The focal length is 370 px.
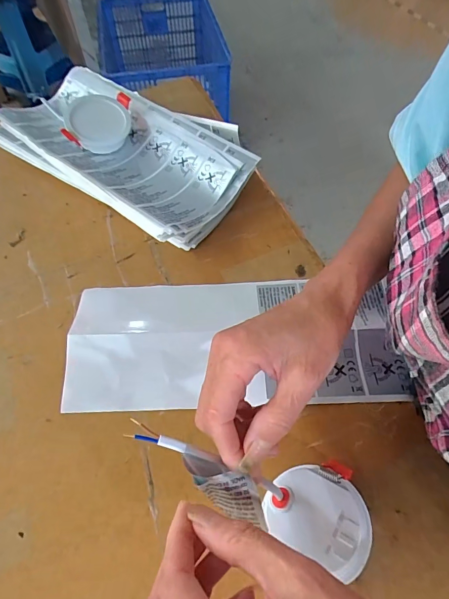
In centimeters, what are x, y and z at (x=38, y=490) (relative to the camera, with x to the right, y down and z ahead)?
(-13.8, 14.2, 27.7)

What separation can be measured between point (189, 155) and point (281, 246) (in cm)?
14.9

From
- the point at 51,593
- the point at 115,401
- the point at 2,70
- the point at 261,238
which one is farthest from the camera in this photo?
the point at 2,70

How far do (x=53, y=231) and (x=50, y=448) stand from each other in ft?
0.773

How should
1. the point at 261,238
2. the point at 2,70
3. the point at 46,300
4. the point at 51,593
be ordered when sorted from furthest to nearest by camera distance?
the point at 2,70 → the point at 261,238 → the point at 46,300 → the point at 51,593

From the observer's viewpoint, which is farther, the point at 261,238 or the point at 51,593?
the point at 261,238

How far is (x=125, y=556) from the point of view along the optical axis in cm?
25.6

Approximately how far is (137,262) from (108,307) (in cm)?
6.2

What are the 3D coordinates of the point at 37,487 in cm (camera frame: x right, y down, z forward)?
(-13.9, 14.0, 27.8)

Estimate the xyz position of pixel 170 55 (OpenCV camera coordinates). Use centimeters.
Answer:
(-29.7, -134.4, 206.0)

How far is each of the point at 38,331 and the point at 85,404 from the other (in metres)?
0.091

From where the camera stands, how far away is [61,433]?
29.8 cm

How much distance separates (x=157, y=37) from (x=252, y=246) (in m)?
2.142

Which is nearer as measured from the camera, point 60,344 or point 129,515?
point 129,515

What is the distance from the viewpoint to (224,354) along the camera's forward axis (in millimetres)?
212

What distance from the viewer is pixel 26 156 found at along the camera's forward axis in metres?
0.456

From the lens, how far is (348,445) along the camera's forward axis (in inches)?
11.37

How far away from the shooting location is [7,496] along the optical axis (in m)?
0.276

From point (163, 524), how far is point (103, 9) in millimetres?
2315

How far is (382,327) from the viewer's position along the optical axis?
1.097ft

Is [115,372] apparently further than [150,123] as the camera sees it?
No

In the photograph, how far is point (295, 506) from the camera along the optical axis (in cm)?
24.6

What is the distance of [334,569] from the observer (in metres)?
0.221
